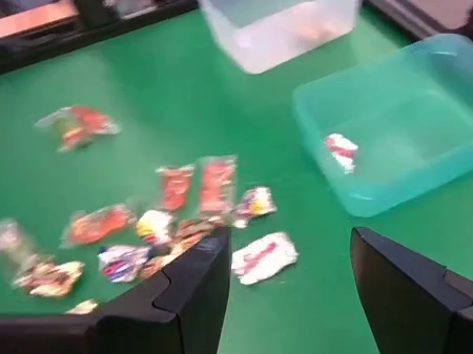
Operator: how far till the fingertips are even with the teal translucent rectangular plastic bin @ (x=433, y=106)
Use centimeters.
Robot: About 28.1 centimeters
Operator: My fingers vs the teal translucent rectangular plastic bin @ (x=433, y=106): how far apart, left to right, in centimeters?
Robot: 16.8 centimeters to the right
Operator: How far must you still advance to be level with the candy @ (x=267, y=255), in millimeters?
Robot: About 154 millimeters
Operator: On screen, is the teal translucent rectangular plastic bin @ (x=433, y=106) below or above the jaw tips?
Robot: Above
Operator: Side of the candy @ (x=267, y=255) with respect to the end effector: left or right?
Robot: Left
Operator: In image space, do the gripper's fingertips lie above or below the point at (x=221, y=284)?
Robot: Above
